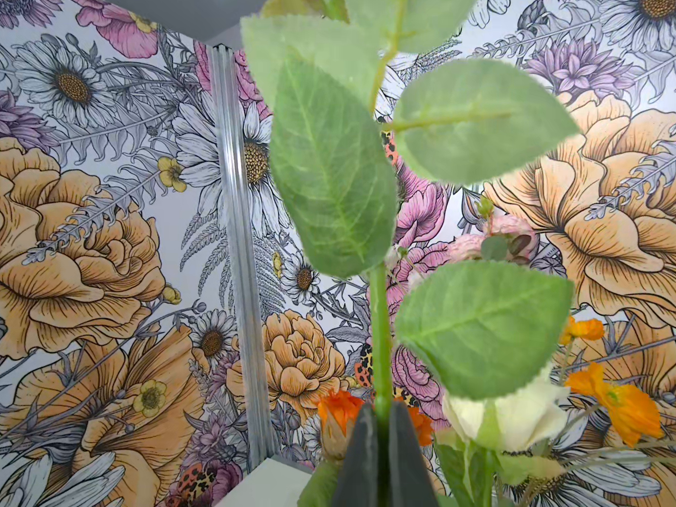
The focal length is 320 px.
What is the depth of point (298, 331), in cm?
74.5
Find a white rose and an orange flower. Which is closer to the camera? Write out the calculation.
White rose: pixel (530, 414), depth: about 18.0 cm
Orange flower: pixel (628, 403), depth: about 28.2 cm
Depths: 18.0 < 28.2
Closer: white rose
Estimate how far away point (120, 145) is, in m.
0.570
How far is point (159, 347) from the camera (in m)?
0.618
